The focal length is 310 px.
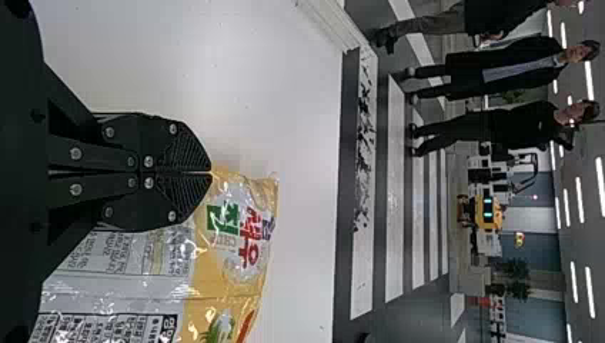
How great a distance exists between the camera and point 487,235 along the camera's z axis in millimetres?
7503

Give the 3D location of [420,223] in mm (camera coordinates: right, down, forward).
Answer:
(1434, 680, 3933)

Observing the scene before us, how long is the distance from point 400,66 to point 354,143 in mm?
1692

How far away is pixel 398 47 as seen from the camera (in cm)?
355.4

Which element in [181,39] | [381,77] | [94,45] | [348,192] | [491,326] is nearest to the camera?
[94,45]

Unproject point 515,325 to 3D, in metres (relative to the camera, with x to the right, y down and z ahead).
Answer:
(7.227, 5.373, 10.646)

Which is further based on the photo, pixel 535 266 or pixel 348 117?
pixel 535 266

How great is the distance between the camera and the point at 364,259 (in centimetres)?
242.3

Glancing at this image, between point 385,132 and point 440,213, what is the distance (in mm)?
2650

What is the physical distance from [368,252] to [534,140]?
223.8 centimetres

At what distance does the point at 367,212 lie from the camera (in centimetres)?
252.5

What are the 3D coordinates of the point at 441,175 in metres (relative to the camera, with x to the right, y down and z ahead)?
(2.307, 0.084, 5.313)

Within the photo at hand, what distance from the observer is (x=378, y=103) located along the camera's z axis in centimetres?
286.8

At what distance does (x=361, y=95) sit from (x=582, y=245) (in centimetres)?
889.2

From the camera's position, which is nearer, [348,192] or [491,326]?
[348,192]

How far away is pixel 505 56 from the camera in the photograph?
318.8 centimetres

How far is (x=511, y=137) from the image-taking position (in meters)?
3.30

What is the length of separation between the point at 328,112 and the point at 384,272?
8.564 feet

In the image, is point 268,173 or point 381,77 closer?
point 268,173

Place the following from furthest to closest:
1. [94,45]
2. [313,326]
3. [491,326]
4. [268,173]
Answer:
[491,326] > [313,326] > [268,173] > [94,45]

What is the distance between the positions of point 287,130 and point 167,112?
0.547ft

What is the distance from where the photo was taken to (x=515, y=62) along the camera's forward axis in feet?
10.26

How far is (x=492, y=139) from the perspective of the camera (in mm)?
3411
